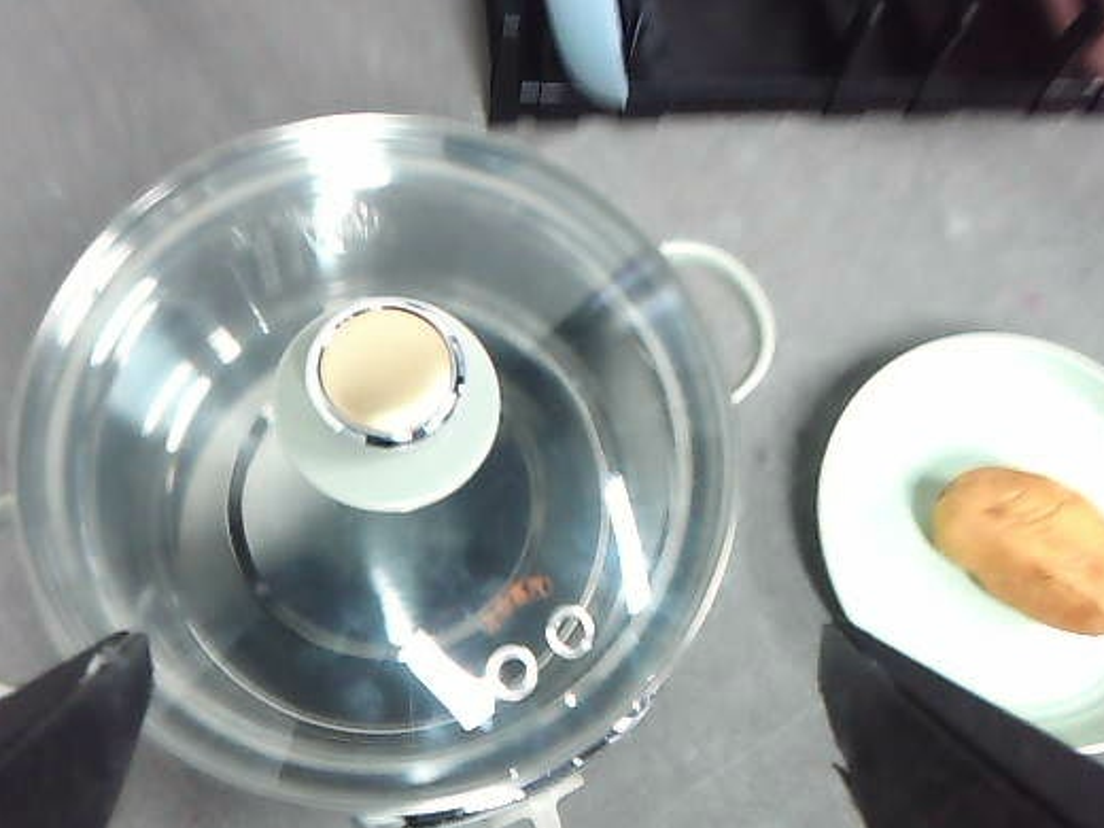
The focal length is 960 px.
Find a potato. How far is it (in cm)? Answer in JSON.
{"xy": [1037, 546], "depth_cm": 43.1}
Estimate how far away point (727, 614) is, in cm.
46.4
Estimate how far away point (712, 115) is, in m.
0.552
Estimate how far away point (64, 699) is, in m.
0.103
